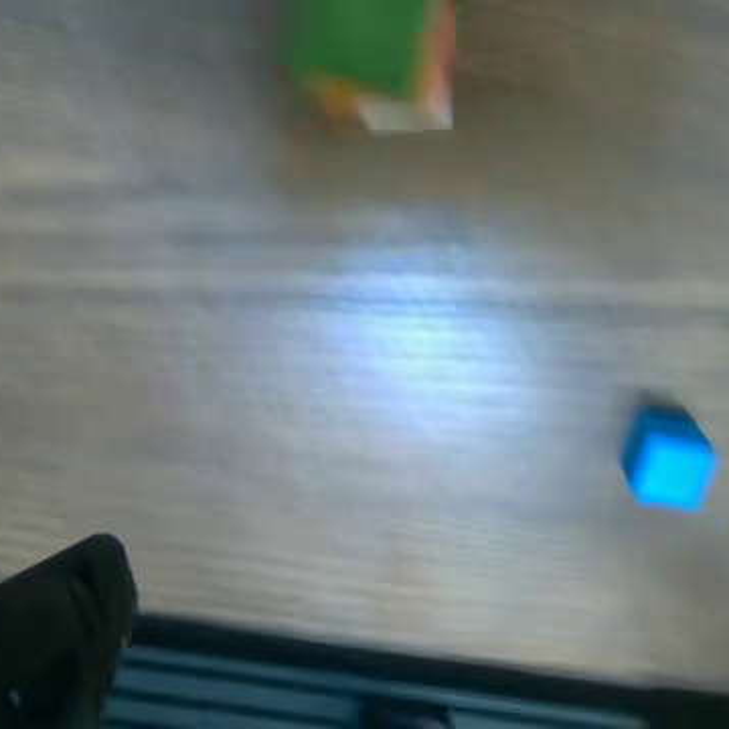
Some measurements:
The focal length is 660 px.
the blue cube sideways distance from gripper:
right 68 mm
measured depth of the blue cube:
234 mm
